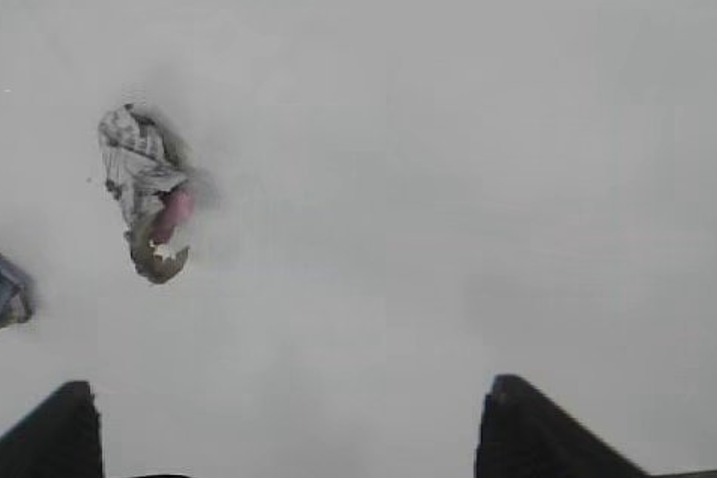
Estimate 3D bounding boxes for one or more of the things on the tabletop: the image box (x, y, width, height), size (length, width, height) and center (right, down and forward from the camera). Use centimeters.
crumpled foil wrapper: [98, 105, 96, 179], [6.5, 3.4, 3.2], [-8.3, -1.9, 28.1] cm

